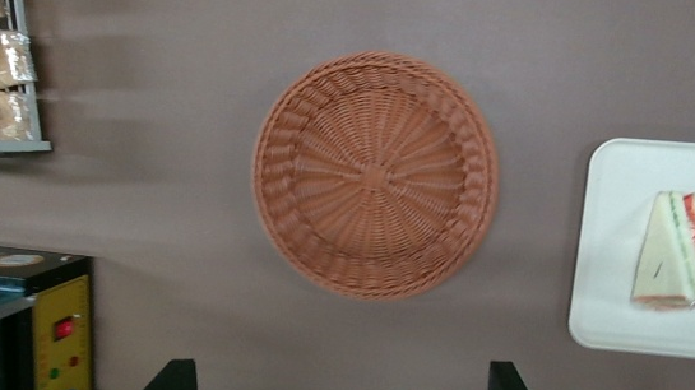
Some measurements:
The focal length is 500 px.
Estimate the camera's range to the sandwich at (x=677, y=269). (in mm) 583
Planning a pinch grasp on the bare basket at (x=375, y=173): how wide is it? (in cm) 29.2
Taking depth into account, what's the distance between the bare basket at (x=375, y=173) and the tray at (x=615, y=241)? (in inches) 12.2
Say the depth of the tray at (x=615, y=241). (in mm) 615
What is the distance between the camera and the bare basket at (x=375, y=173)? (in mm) 623
